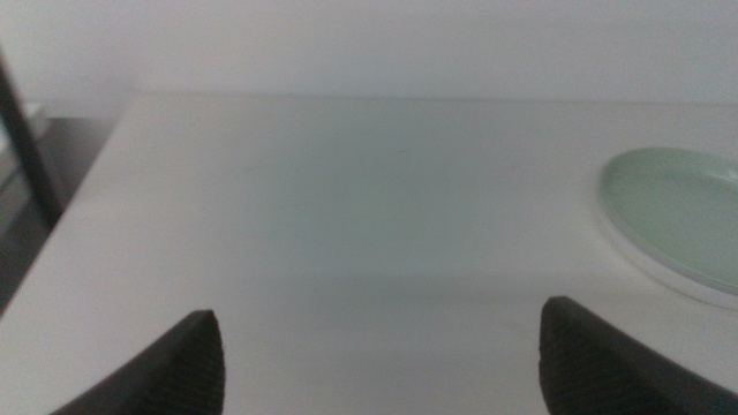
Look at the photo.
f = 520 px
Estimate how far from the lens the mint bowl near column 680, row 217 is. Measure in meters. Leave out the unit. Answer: 0.477
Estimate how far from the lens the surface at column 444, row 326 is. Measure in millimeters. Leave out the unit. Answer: 354
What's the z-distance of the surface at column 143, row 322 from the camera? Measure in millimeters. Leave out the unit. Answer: 343
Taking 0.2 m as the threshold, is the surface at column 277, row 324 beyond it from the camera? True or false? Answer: true
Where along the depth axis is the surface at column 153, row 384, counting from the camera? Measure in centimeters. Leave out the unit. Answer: 8.5
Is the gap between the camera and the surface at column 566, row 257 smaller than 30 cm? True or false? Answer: false
